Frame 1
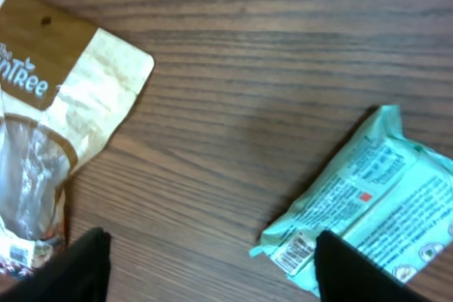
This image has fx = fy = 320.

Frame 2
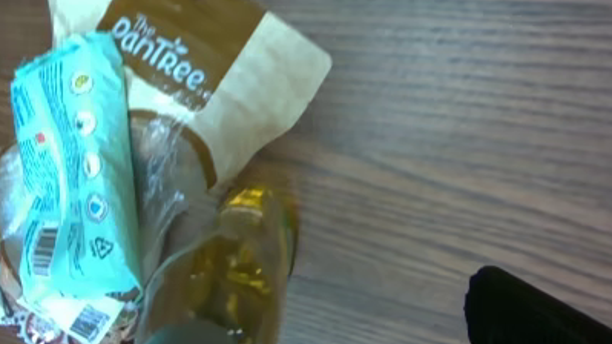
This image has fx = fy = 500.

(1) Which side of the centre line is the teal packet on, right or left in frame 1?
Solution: Right
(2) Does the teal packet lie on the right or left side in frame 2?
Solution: Left
